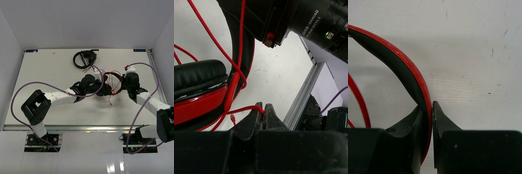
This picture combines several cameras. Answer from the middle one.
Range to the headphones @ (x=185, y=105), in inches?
5.0 inches

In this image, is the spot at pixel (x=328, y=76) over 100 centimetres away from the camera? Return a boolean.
false

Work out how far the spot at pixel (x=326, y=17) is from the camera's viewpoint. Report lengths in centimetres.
13.7 centimetres

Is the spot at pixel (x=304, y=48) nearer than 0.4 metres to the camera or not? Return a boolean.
false

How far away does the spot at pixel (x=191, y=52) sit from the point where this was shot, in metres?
0.252 metres

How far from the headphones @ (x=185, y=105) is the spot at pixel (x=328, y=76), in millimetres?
576 millimetres

